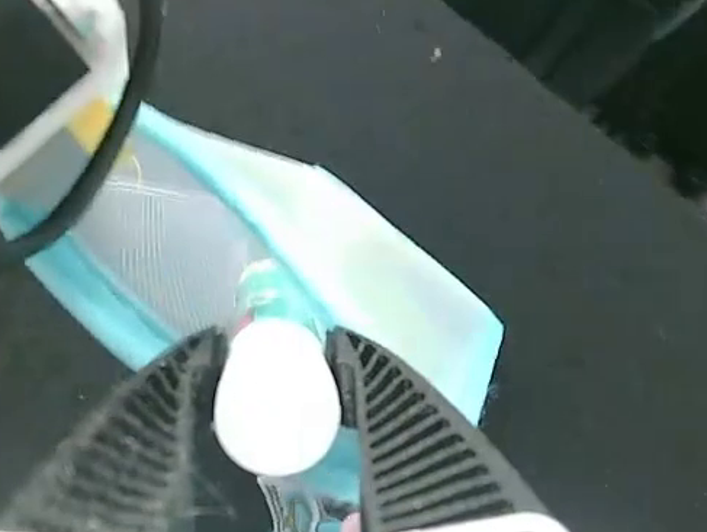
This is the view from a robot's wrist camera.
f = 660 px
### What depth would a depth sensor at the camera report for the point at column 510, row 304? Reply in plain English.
I'd estimate 336 mm.

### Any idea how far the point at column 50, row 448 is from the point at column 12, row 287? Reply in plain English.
~67 mm

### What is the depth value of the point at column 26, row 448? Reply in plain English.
The point at column 26, row 448 sits about 237 mm away.

